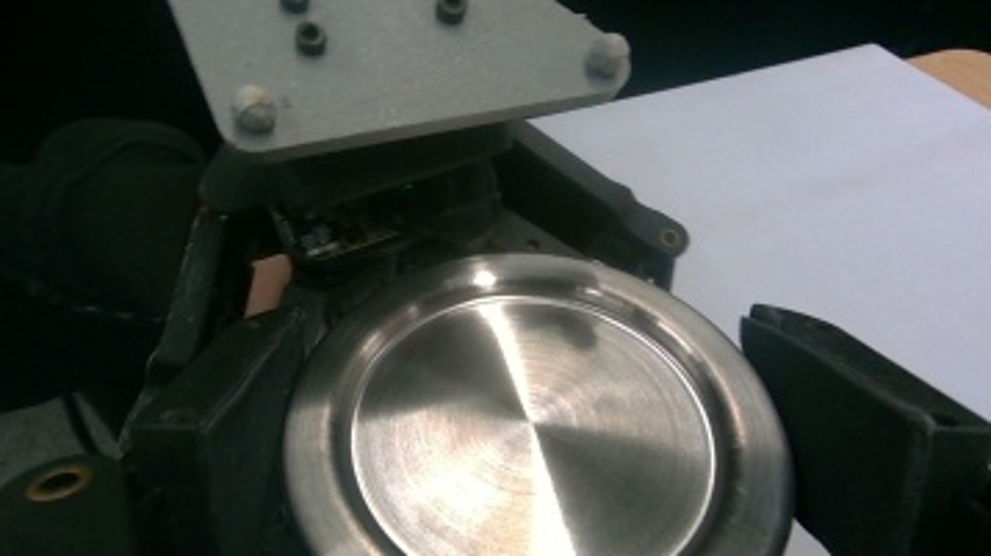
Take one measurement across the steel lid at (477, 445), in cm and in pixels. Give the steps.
Real size ≈ 6.5 cm
Edge pixels: (283, 445), (784, 445)
Size in the image = 784 - 283 = 501 px
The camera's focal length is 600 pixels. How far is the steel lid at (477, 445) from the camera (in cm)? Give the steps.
Depth = focal length · real size / size in the image = 600 · 6.5 / 501 = 7.8 cm
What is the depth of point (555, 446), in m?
0.078
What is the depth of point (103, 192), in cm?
22.1
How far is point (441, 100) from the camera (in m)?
0.084
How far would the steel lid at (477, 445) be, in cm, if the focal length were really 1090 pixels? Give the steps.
Depth = focal length · real size / size in the image = 1090 · 6.5 / 501 = 14.1 cm
